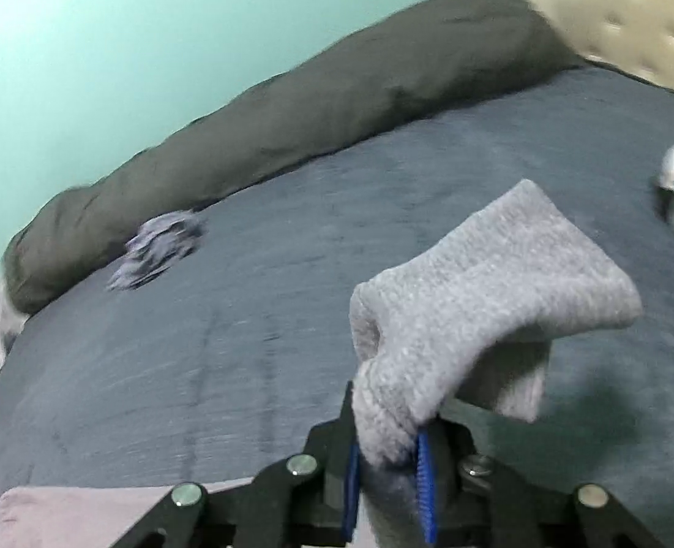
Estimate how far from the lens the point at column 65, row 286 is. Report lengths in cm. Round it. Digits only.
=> 101
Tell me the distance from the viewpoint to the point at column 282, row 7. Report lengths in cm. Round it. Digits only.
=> 85
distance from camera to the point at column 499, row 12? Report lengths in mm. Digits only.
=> 655
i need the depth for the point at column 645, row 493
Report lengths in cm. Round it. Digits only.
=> 17
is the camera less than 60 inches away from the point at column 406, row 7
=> Yes.
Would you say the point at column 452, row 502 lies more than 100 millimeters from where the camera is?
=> No.
